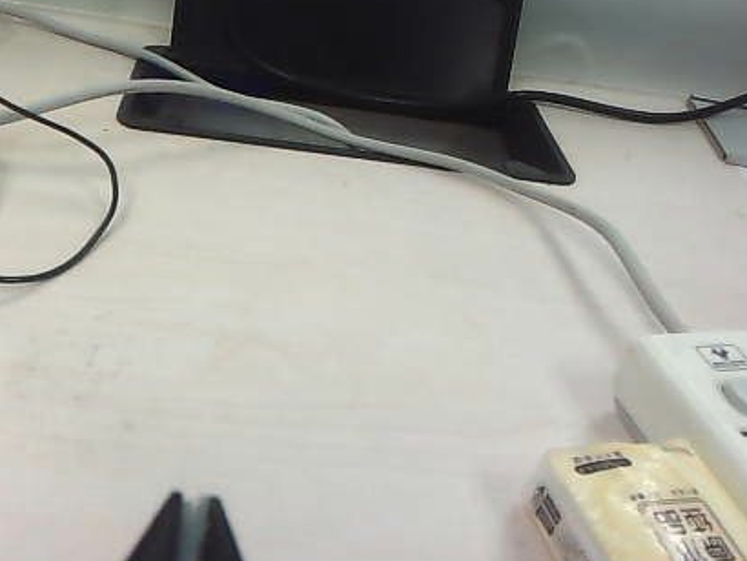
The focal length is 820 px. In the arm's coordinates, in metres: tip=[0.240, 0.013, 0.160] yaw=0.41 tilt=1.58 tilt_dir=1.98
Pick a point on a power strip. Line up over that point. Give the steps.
Power strip: at (715, 390)
Going straight down, the gripper lands: below the picture
Error right in the picture: about 0.172 m
Error up in the picture: about 0.154 m
Picture right, in the arm's axes = (cos(yaw), sin(yaw)) = (cos(0.41), sin(0.41)) = (0.917, 0.399)
Picture up, in the arm's axes = (-sin(yaw), cos(yaw)) = (-0.399, 0.917)
Move = error right * picture right + error up * picture up = 0.172 * (0.917, 0.399) + 0.154 * (-0.399, 0.917) = (0.096, 0.210) m
Goal = tip + move = (0.240, 0.013) + (0.096, 0.210) = (0.336, 0.223) m
Distance to move = sqrt(0.096^2 + 0.210^2) = 0.231 m
Lined up before moving (within 0.02 m)? 0.231 >= 0.02, so no
